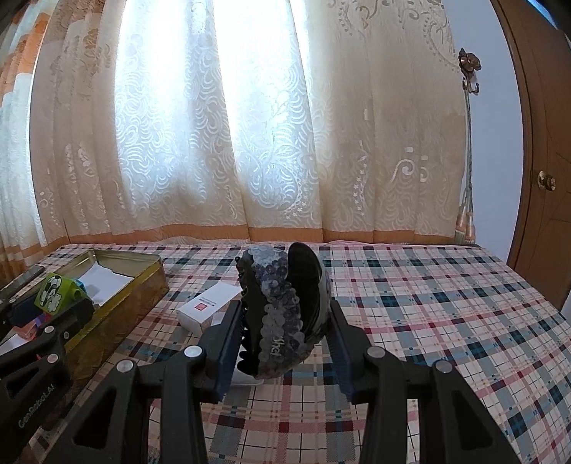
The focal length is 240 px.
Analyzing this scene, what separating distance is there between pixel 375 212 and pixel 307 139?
7.44 inches

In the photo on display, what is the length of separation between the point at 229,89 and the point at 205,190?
201 mm

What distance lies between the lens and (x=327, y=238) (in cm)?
46.7

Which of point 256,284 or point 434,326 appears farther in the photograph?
point 434,326

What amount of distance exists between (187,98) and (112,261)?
0.329 meters

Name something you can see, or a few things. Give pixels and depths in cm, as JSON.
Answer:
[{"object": "tin", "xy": [134, 300], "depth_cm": 23.1}]

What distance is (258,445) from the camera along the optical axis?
0.115 m

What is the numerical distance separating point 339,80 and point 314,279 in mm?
391

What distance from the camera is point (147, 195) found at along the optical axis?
45.2cm

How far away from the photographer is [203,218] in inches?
18.41

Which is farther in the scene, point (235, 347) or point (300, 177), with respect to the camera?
point (300, 177)

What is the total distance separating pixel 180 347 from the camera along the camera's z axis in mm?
206

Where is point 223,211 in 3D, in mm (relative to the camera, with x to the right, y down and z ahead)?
(-122, -42, 455)

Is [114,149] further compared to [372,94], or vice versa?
[114,149]

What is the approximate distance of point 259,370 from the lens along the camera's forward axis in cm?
9.0

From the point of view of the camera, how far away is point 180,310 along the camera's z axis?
0.227 metres

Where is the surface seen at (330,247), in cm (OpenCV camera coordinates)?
(8.4, 2.9, 43.6)

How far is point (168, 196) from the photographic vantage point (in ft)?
1.558
